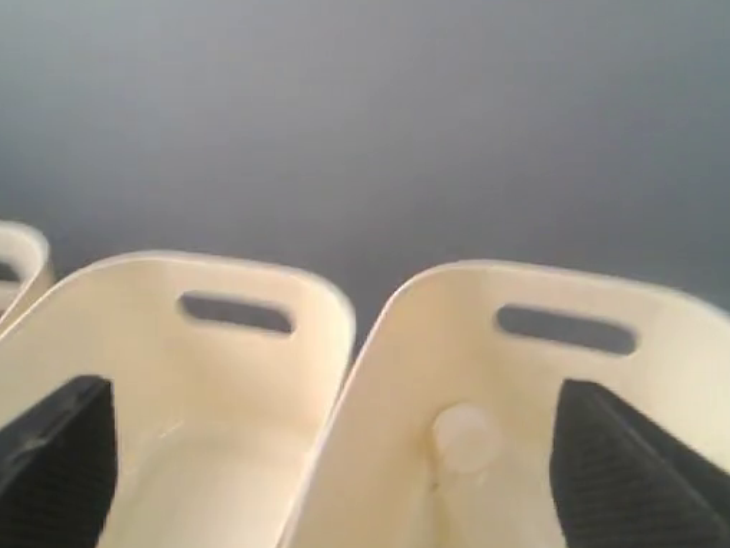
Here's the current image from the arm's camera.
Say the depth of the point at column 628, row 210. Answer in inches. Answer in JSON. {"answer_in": 27.4}
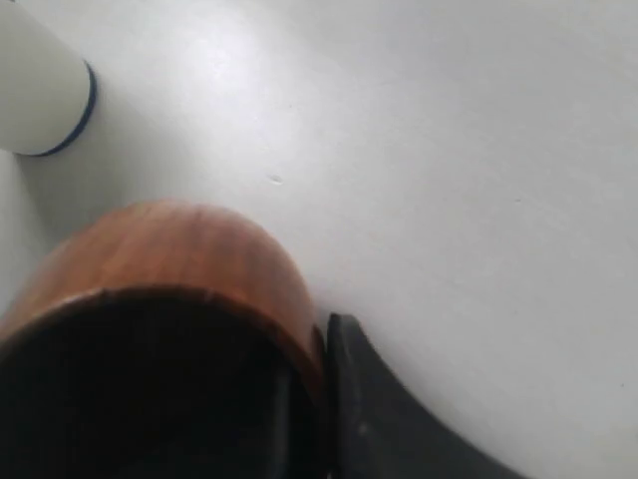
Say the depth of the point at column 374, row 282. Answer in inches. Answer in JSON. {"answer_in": 6.5}
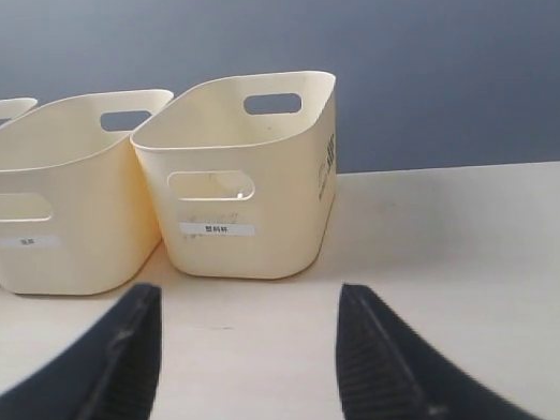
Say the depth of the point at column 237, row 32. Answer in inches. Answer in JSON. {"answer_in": 36.4}
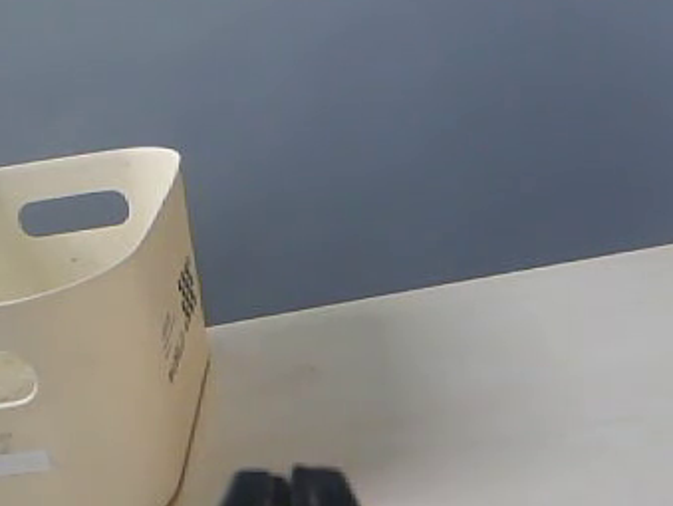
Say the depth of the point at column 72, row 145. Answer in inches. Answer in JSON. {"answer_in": 37.5}
